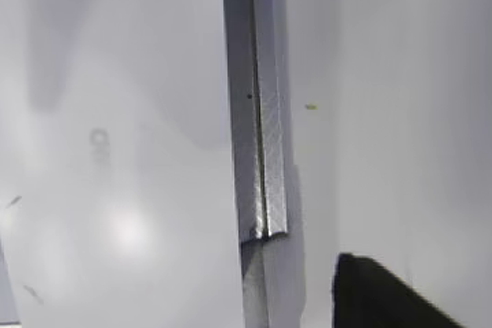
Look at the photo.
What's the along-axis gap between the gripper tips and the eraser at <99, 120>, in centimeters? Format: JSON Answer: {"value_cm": 4.5}
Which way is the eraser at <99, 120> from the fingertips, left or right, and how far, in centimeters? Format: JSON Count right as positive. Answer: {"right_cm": -1.1}
